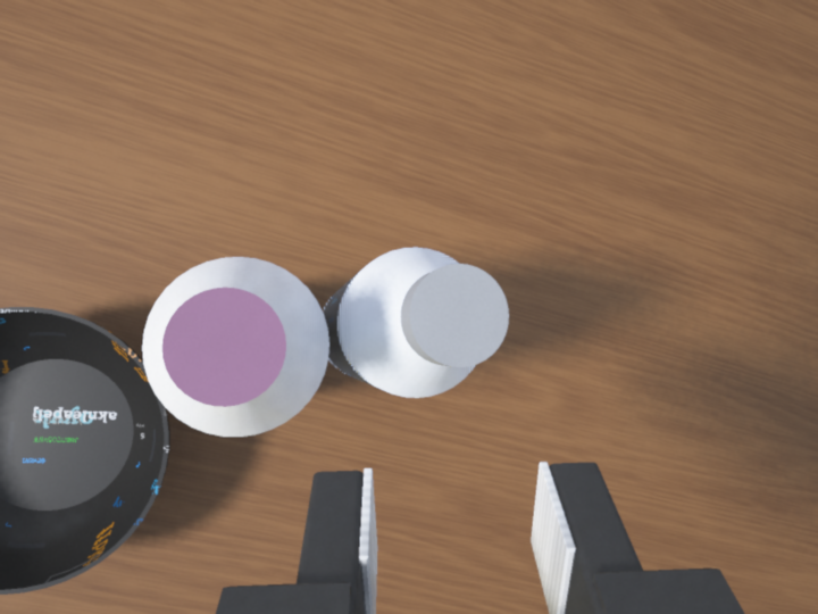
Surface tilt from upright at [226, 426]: 26°
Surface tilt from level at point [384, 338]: 66°
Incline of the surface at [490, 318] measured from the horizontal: 0°
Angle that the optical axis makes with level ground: 77°
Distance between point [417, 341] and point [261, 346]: 1.7 in
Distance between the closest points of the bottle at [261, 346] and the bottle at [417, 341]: 0.2 in
